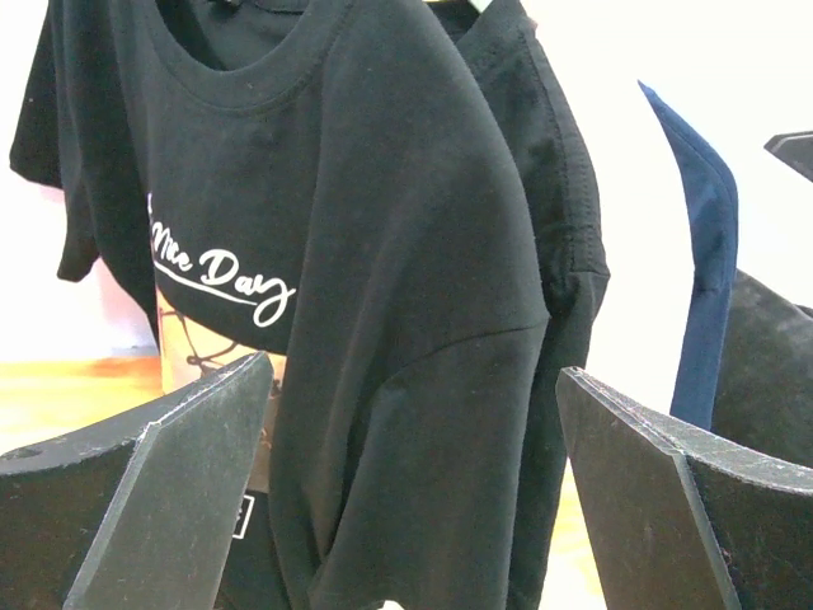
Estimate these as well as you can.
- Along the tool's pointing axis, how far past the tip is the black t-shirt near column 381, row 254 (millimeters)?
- 66 millimeters
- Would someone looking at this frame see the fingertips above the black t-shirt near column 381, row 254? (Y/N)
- N
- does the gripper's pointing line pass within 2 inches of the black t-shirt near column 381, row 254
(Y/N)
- Y
